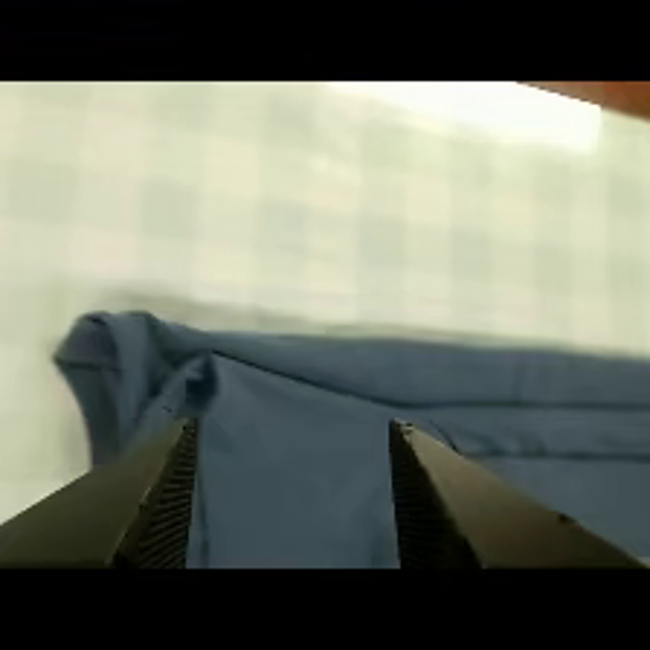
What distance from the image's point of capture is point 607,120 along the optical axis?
0.597 metres

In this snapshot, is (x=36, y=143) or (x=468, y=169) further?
(x=468, y=169)

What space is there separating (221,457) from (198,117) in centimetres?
22.1

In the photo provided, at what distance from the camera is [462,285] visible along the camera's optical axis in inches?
20.41

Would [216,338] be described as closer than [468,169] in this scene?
Yes

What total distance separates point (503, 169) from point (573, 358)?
158mm

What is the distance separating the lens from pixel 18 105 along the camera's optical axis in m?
0.417

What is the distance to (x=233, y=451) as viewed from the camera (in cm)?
42.6

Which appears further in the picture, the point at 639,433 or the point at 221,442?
the point at 639,433

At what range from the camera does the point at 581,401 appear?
1.771 feet

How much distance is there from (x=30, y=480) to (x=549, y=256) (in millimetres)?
411

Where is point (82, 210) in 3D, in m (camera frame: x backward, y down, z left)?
(-0.422, -0.076, 0.133)

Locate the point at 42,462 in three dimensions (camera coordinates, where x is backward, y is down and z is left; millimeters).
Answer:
(-393, 72, 147)

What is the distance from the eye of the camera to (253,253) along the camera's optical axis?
0.460 m

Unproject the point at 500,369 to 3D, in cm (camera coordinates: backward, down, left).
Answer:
(-51.9, 2.5, -14.7)

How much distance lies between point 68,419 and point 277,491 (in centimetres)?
13.3

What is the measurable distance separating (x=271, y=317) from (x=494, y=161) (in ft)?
0.751

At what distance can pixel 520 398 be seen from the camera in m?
0.519

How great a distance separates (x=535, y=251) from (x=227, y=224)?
0.819 feet

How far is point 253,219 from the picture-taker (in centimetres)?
46.3

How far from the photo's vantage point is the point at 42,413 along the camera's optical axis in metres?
0.397
